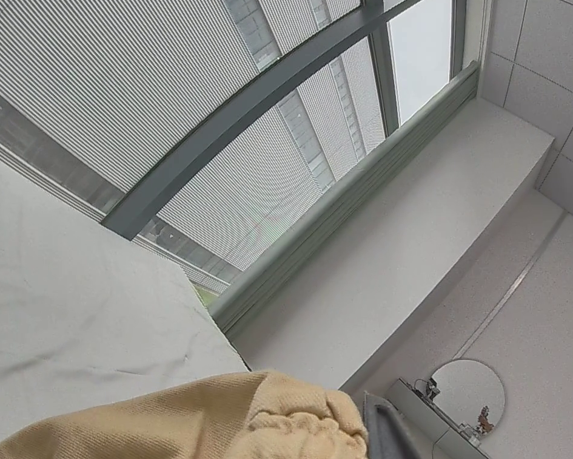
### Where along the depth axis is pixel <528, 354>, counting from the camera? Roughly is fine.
roughly 198 cm

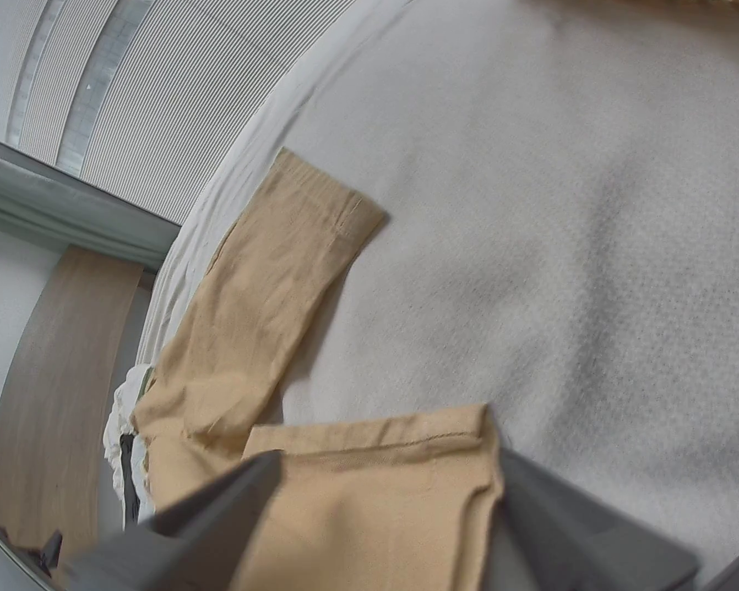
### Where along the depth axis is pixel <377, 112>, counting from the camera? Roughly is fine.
roughly 19 cm

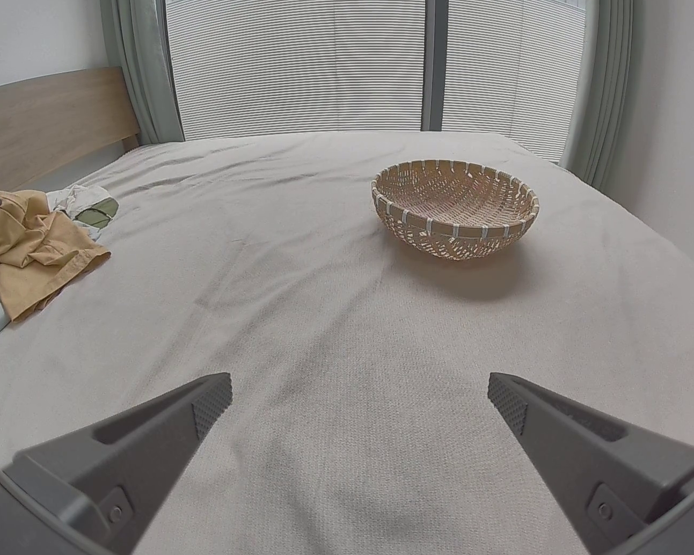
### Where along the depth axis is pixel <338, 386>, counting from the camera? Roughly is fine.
roughly 26 cm

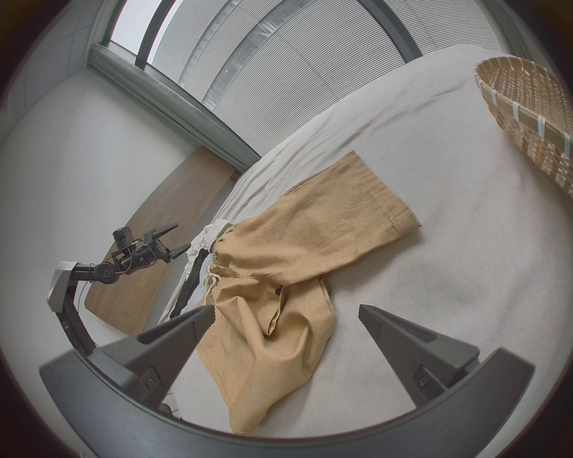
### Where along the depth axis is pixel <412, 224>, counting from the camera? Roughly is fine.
roughly 13 cm

